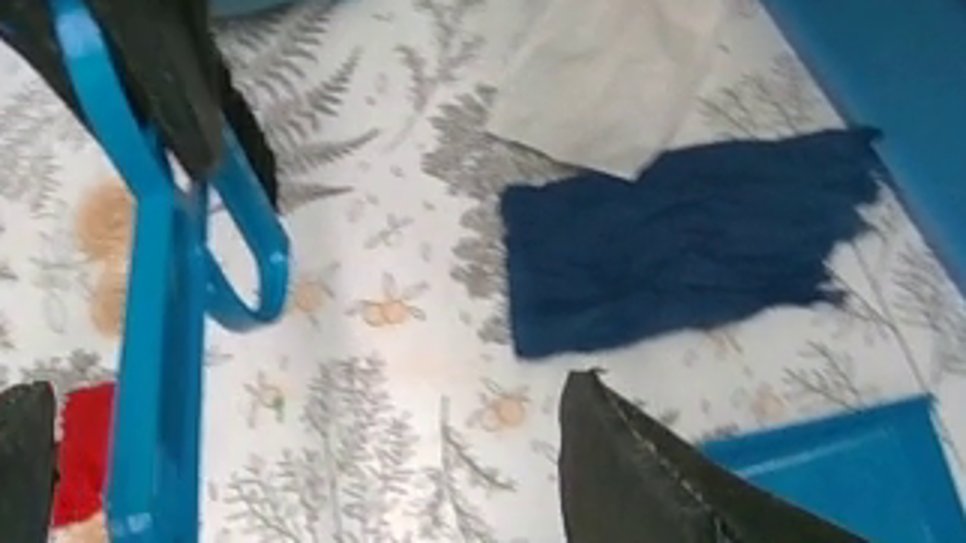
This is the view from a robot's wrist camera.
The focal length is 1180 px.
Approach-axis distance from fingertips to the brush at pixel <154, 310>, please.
1.6 inches
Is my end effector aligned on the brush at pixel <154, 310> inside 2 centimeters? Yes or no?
no
